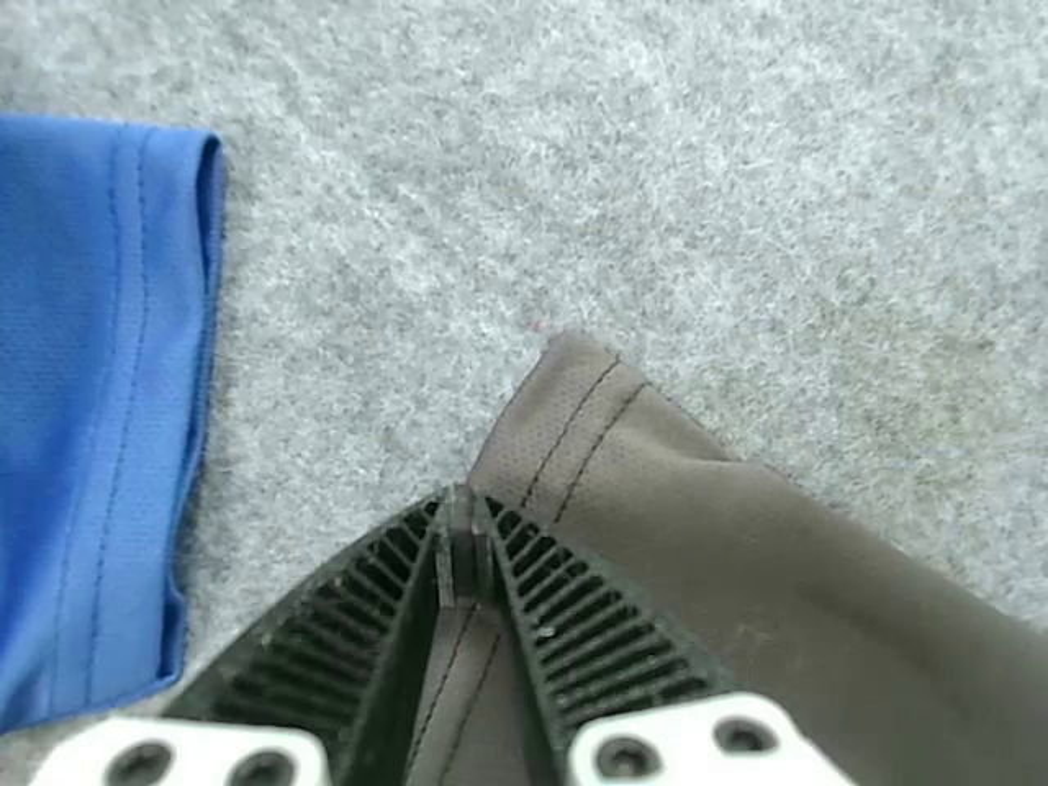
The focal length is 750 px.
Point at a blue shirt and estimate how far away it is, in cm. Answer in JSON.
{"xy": [82, 377], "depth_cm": 13.3}
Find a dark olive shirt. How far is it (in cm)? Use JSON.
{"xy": [737, 573], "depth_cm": 14.0}
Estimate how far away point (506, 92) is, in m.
0.147
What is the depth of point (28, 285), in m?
0.133
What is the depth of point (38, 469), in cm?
13.1
